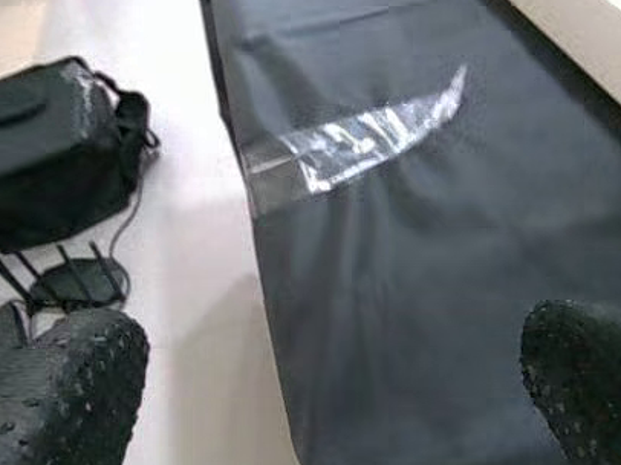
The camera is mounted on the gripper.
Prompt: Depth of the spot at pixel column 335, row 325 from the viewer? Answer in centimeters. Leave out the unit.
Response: 20

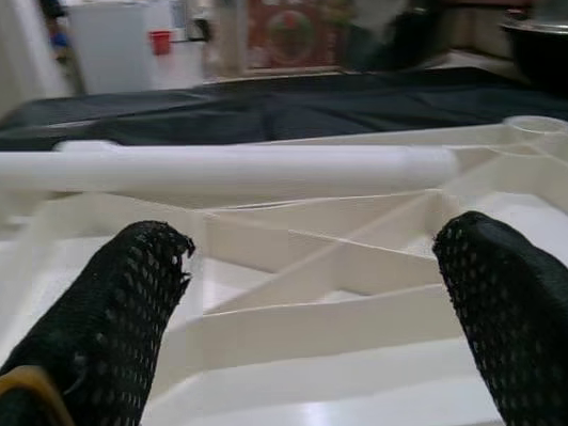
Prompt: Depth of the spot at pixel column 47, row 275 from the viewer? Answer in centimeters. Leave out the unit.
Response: 26

